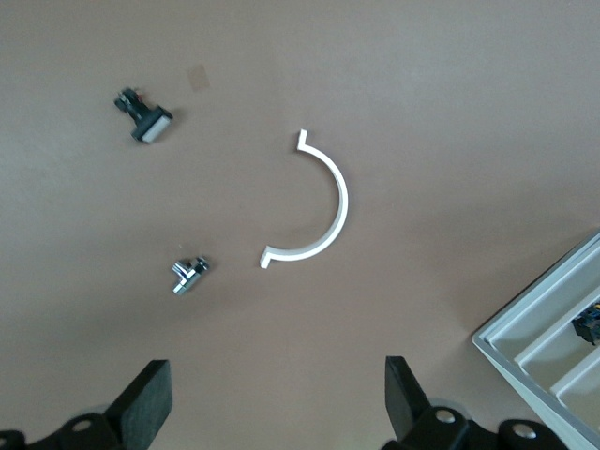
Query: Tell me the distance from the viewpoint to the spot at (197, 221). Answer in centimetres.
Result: About 49.9 cm.
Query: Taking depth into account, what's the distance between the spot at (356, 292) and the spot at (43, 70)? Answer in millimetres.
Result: About 502 mm.
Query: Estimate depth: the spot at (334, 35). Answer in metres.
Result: About 0.466 m.
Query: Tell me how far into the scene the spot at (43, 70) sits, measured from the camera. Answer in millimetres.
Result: About 439 mm.
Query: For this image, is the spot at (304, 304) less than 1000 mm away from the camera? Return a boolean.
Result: True
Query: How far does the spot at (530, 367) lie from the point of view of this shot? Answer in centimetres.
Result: About 49.8 cm.
